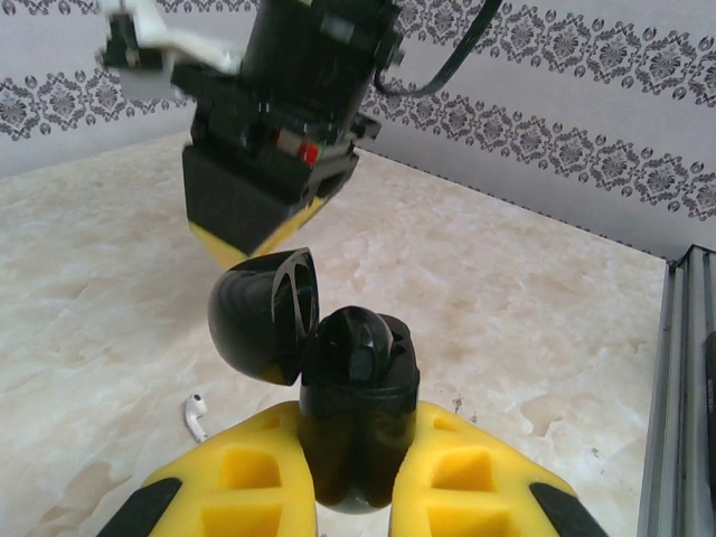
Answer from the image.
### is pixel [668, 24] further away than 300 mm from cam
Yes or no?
Yes.

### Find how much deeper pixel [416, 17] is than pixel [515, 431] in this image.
354 mm.

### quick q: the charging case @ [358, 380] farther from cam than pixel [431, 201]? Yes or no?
No.

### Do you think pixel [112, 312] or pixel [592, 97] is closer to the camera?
Pixel [112, 312].

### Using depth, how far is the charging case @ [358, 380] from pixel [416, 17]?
736 mm.

